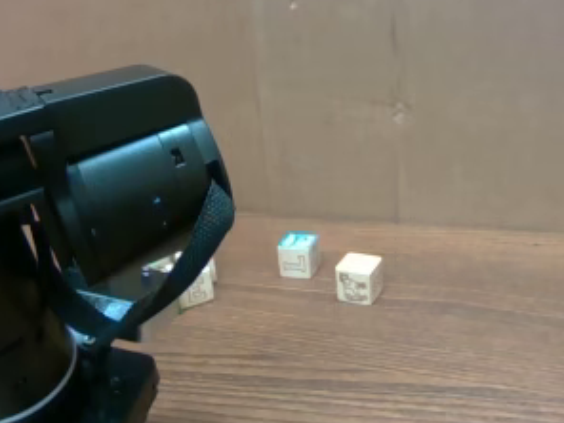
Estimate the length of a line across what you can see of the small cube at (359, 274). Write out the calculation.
Physical span ≈ 4.0 cm
Opposite edges: (359, 254), (359, 303)
Span in pixels = 303 - 254 = 49 px
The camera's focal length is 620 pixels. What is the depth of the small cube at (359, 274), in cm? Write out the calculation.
Depth = focal length × physical span / span in pixels = 620 × 4.0 / 49 = 50.6 cm
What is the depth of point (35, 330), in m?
0.223
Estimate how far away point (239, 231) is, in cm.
65.7
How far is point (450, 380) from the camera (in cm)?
40.6
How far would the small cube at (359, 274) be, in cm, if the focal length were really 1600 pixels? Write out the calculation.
Depth = focal length × physical span / span in pixels = 1600 × 4.0 / 49 = 130.6 cm
